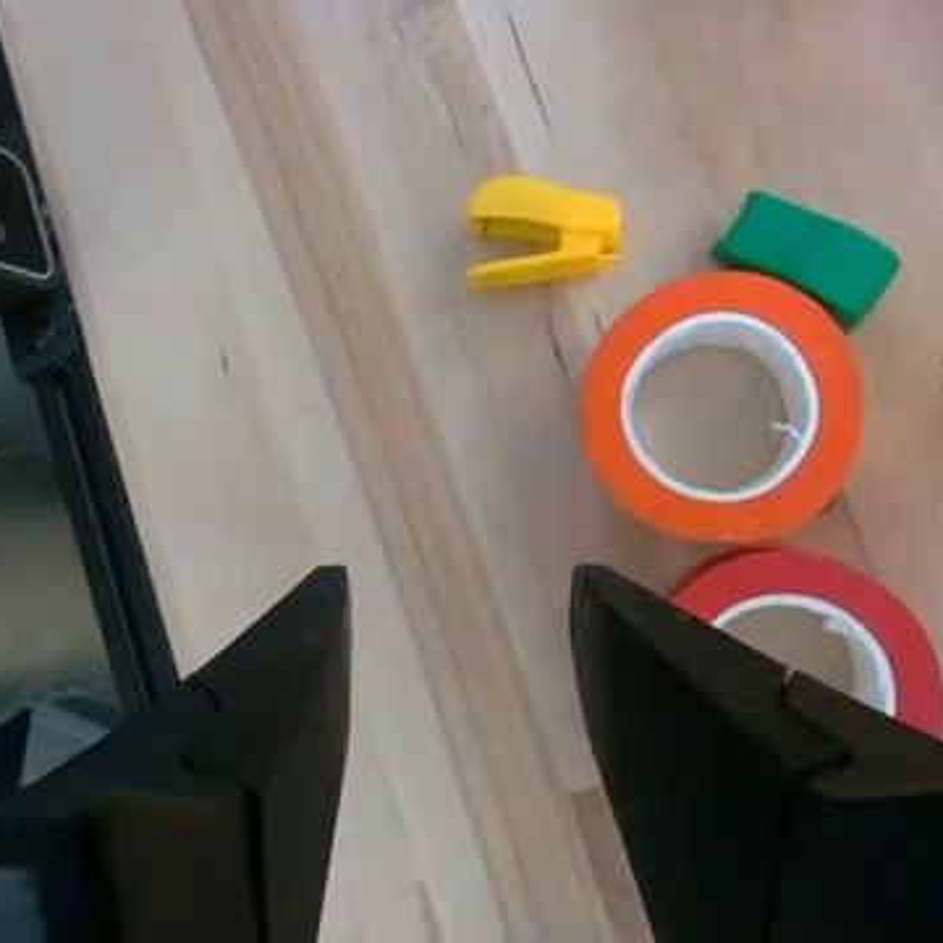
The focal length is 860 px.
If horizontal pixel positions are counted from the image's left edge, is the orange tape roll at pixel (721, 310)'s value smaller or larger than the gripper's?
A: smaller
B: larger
B
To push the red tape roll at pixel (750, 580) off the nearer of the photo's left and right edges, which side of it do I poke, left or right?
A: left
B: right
A
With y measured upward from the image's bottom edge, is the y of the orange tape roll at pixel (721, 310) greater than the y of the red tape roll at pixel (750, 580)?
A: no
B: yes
B
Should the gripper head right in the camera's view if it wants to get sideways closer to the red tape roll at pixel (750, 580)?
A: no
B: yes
B
